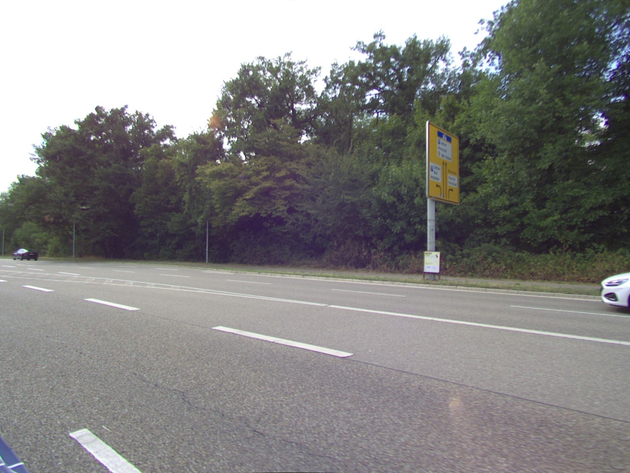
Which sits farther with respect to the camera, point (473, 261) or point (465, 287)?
point (473, 261)

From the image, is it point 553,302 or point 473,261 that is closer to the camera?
point 553,302

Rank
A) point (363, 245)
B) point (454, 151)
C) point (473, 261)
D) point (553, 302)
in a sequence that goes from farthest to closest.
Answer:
1. point (363, 245)
2. point (473, 261)
3. point (454, 151)
4. point (553, 302)

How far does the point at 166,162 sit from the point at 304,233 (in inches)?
769

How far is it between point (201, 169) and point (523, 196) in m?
22.3

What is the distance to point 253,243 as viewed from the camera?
33.0 meters

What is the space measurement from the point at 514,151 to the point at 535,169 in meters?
3.30

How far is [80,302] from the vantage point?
35.1 feet

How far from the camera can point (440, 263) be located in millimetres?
16458

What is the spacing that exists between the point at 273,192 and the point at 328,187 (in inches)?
203

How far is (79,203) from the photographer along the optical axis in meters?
44.9

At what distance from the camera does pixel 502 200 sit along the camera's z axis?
20.3 meters

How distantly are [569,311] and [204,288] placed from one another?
446 inches

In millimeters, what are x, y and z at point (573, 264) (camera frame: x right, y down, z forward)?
(11138, 1167, 17581)

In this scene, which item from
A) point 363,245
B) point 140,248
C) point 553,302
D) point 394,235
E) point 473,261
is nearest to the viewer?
point 553,302

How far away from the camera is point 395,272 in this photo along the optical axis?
74.0 ft

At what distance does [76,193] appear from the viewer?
42.0 meters

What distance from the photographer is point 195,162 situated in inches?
1323

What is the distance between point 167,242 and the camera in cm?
4301

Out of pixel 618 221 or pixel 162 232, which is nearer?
pixel 618 221

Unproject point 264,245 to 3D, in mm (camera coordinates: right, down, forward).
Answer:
(-4180, 742, 31822)

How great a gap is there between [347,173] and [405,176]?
3.44m

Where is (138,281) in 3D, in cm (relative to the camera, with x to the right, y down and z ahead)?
(-826, 205, 1796)
